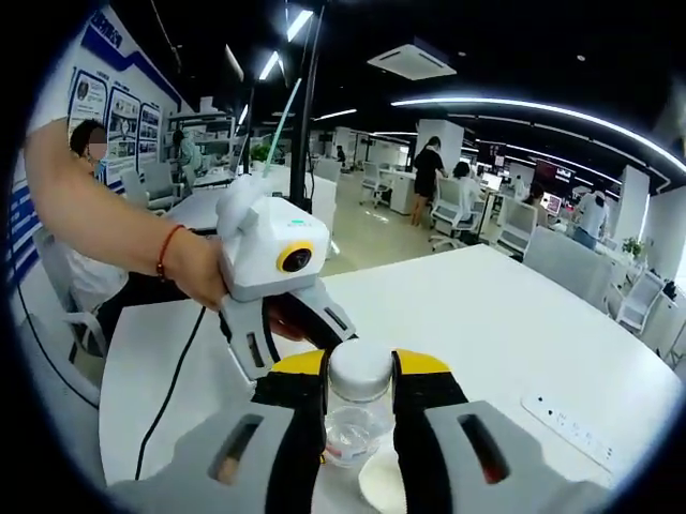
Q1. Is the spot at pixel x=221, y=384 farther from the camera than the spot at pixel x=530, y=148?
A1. nope

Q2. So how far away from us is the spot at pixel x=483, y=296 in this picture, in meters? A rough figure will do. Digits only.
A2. 0.5

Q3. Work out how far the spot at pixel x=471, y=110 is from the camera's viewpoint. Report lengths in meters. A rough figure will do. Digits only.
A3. 4.2

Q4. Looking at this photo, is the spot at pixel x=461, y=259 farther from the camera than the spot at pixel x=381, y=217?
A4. nope

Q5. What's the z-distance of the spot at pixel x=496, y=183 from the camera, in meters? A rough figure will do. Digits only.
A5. 2.8

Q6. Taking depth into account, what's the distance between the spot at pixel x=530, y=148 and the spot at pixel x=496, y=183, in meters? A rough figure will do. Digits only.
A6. 2.9

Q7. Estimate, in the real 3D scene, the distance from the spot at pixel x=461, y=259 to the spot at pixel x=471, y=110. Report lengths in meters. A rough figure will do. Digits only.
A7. 5.4

